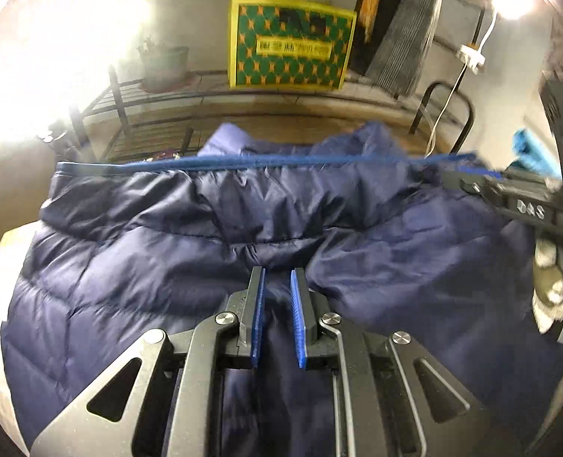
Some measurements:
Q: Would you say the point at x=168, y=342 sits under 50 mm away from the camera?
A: No.
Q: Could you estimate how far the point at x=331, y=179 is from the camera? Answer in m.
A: Around 0.167 m.
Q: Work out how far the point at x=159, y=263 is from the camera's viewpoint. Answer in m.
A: That's 0.112 m.
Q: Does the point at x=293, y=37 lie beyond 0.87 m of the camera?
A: No.
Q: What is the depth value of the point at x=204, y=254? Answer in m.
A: I'd estimate 0.123 m.
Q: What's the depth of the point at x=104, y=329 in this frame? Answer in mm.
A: Somewhere near 88 mm.
